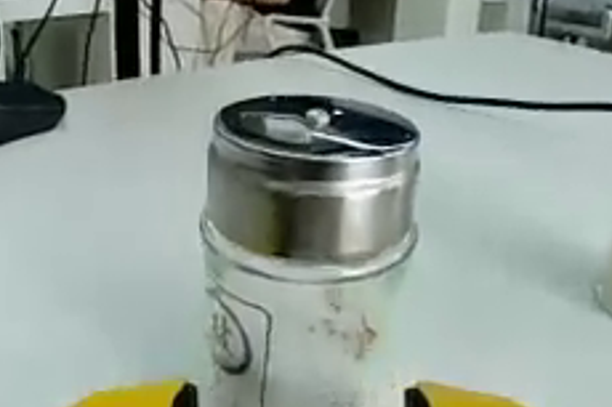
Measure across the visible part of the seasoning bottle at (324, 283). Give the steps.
Actual size ≈ 3.9 cm
Edge pixels: (208, 283), (397, 283)
Apparent size = 397 − 208 = 189 px
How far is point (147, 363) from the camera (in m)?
0.162
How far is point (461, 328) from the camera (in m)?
0.188
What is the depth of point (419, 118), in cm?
43.3
